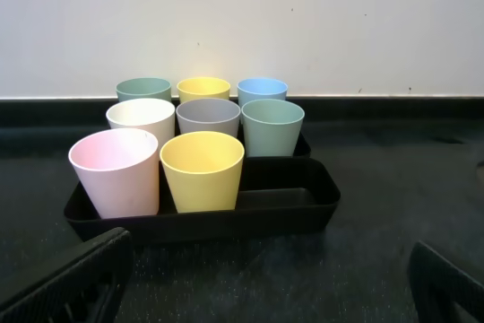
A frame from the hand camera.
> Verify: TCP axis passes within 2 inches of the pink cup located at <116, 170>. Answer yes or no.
no
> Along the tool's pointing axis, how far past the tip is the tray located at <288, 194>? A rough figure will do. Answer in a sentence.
It's 9 inches.
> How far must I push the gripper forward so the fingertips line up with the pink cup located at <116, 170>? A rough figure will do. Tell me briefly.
5 inches along the approach axis.
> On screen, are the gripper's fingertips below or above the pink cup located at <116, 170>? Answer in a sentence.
The gripper's fingertips appear below the pink cup located at <116, 170> in the shot.
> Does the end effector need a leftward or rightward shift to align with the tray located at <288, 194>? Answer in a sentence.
For the tray located at <288, 194>, it's right.
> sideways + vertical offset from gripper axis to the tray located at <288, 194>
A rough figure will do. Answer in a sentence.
It's 1 inch right and 5 inches down in the gripper's frame.
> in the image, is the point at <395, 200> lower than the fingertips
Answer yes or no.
No.
